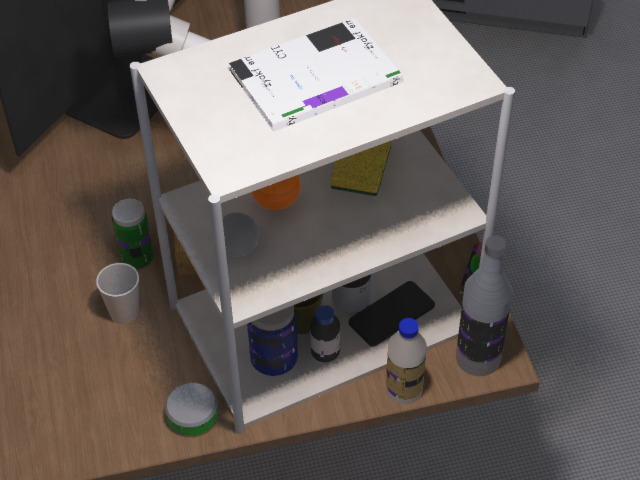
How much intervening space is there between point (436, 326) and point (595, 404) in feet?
2.97

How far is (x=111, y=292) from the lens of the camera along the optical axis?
2165 mm

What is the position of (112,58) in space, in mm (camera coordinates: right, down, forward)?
(-401, -351, 2426)

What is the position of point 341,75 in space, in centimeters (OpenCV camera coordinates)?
(2.9, -22.6, 172.1)

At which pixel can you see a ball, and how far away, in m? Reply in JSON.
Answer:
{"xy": [239, 234], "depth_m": 1.841}

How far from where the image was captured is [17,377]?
6.879ft

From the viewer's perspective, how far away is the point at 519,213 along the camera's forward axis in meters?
3.28

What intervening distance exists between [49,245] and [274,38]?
713 mm

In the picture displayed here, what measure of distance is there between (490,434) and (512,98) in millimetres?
1300

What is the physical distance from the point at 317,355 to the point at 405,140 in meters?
0.38

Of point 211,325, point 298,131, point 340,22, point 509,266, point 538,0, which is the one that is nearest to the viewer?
point 298,131

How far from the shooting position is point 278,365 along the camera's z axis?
80.71 inches

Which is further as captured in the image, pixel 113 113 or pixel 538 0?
pixel 538 0

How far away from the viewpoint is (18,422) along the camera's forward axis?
2040 millimetres

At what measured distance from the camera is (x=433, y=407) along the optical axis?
2.06 meters

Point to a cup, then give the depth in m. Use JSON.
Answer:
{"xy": [120, 291], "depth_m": 2.176}

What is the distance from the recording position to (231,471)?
2.80m

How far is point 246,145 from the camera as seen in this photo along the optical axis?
165.7cm

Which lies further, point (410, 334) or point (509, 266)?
point (509, 266)
